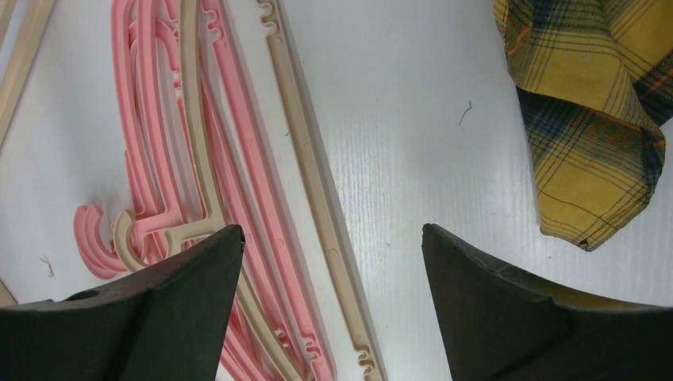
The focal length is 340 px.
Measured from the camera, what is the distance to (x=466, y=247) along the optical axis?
4.40 inches

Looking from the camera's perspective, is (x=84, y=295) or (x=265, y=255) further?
(x=265, y=255)

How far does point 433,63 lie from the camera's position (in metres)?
0.23

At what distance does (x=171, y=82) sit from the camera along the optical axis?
0.31 meters

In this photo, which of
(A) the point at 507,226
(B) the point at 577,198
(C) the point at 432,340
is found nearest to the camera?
(B) the point at 577,198

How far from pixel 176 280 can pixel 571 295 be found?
0.09m

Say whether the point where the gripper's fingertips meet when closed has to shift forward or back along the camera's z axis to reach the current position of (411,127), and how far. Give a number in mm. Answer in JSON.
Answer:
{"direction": "forward", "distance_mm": 96}

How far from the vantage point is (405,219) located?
10.26 inches

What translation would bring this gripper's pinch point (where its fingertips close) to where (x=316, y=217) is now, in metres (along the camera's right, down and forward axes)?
(-0.014, 0.005, 0.137)

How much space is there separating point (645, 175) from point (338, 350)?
0.25 meters

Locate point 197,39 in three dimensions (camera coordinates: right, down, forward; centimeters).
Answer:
(-11.4, -12.7, 28.3)

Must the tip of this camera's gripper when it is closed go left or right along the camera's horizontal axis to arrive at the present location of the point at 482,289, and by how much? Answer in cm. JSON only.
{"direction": "right", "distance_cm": 4.0}

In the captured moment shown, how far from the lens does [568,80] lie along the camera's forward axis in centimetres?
19.3

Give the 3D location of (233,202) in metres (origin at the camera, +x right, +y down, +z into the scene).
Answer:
(-0.090, 0.010, 0.307)

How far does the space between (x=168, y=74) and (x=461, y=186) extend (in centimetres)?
26.8

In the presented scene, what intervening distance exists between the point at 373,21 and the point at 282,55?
0.247 feet

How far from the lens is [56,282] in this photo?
45.3 cm

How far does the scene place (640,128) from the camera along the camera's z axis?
7.35 inches

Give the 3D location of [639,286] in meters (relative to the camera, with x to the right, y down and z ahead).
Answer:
(0.191, 0.059, 0.214)

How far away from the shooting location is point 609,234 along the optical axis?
20.4 cm

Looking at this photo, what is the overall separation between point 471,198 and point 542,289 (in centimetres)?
16.7

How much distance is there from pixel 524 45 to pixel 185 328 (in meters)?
0.22

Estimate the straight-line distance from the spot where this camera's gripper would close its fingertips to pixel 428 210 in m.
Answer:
0.12

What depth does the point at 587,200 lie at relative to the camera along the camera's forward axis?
20.2 centimetres

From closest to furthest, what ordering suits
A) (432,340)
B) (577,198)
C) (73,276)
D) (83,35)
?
(577,198)
(432,340)
(83,35)
(73,276)

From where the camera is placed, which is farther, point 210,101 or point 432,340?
point 210,101
